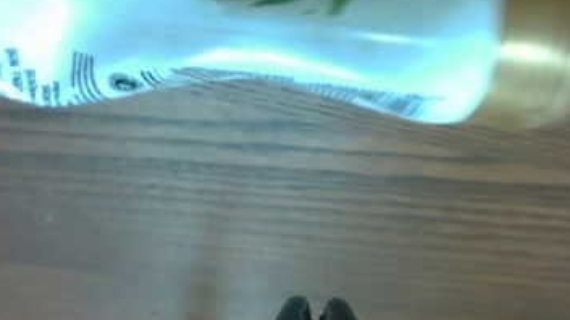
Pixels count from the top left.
Question: Is the separation between the spot at (97, 146) and the camera under 9.1 cm? Write 1 for yes and 0 for no.
Answer: 0

Question: Is the separation between the spot at (113, 54) and the camera under 5.1 cm? Write 1 for yes and 0 for no.
Answer: 0

Question: Is the separation between the spot at (519, 254) and the camera under 50 cm? Write 1 for yes and 0 for no.
Answer: 1

Question: Is the separation between the spot at (527, 21) and the camera under 21 cm? Write 1 for yes and 0 for no.
Answer: 1

Question: Is the separation between the spot at (398, 97) and the camera under 30 cm? Write 1 for yes and 0 for no.
Answer: 1

Question: Is the separation between the spot at (267, 189) and the camera under 50 cm? Write 1 for yes and 0 for no.
Answer: 1

